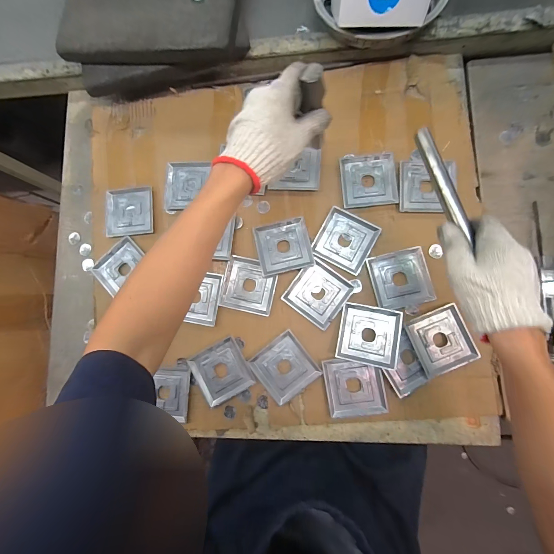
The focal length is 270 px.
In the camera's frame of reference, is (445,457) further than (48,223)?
Yes

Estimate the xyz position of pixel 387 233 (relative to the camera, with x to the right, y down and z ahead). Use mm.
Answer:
(186, -74, 450)

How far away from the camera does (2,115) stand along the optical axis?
1.167 meters

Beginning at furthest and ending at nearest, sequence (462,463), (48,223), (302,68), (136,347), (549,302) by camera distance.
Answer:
(462,463), (48,223), (549,302), (302,68), (136,347)

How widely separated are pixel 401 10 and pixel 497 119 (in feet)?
0.787

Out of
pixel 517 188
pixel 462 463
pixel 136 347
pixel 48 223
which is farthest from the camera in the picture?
pixel 462 463

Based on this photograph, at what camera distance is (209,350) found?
1.488 feet

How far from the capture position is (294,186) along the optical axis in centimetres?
47.2

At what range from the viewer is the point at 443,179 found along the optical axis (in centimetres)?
32.1

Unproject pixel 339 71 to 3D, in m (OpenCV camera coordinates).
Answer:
(0.111, -0.368, 0.477)

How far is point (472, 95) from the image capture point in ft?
1.519

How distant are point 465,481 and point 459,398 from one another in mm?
890

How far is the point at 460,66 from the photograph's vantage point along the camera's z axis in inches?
18.73

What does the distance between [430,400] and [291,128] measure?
0.433 m

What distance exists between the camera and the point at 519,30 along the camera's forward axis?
0.439 m

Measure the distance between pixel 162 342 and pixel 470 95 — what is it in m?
0.625

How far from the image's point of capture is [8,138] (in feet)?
3.987

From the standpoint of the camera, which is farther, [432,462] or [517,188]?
[432,462]

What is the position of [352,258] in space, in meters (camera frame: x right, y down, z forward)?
(0.126, -0.030, 0.445)

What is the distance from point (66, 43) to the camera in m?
0.442

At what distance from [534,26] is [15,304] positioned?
42.61 inches

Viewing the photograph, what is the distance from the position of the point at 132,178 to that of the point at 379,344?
52.6cm

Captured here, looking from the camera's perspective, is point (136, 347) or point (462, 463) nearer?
point (136, 347)
